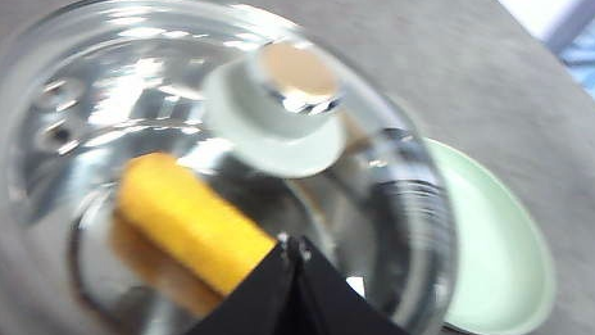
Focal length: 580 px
### sideways offset the yellow corn vs gripper
Estimate: 5.0 cm left.

### Along the approach direction, how far is the yellow corn past the fingertips?
14.2 cm more.

